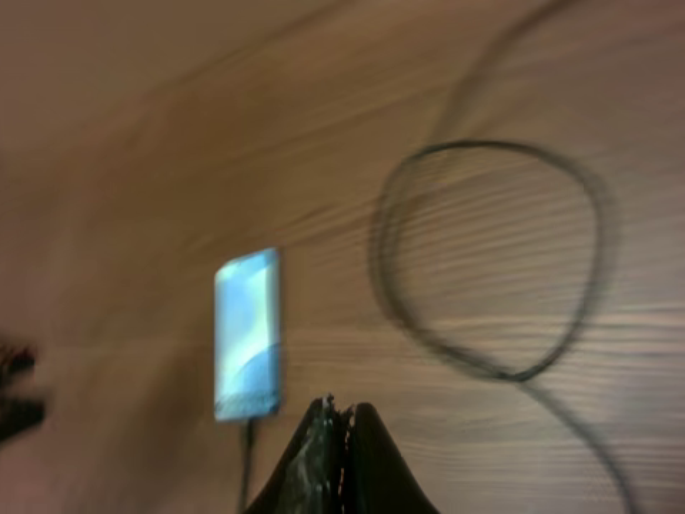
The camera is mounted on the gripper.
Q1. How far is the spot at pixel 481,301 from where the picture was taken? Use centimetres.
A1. 35.3

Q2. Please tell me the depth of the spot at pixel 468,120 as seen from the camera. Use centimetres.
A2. 40.2

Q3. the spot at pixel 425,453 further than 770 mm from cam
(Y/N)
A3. N.

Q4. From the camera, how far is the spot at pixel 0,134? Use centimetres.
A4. 84.8

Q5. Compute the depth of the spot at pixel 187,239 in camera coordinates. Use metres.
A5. 0.557

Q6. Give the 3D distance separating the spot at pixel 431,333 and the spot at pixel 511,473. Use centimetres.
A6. 11.2

